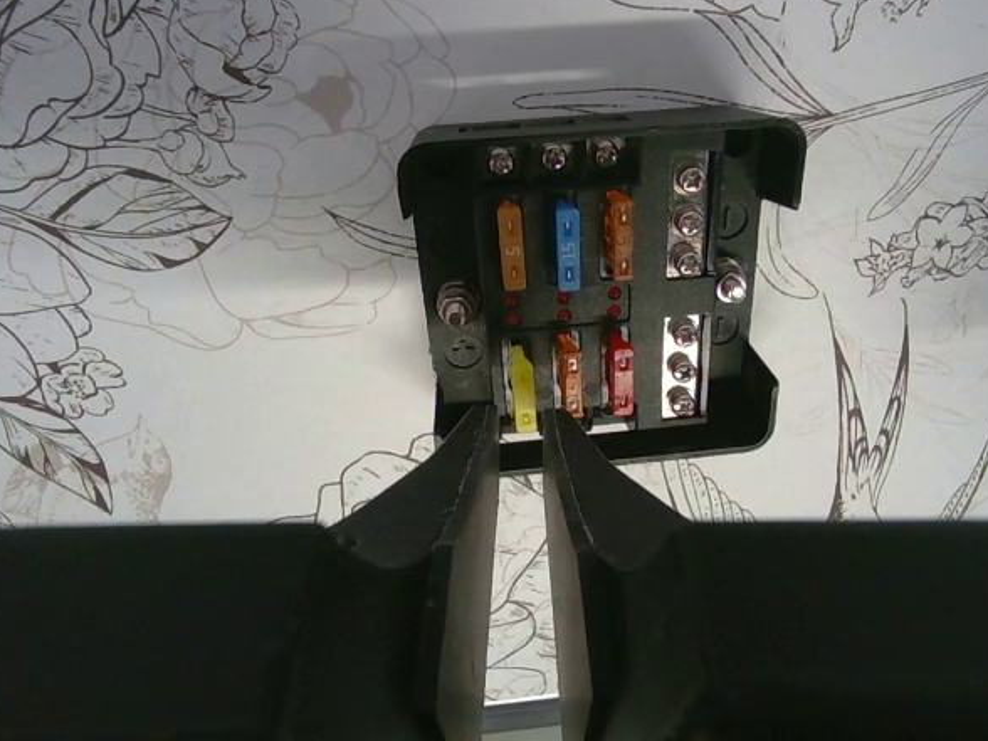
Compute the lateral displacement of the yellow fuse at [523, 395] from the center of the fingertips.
0.2 inches to the right

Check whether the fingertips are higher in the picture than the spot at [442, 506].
yes

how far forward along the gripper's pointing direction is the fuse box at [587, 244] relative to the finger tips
1.3 inches

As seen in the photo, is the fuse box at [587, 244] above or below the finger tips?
above

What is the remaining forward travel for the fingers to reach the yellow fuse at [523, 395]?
0.4 inches

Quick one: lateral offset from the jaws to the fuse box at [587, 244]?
0.8 inches to the right

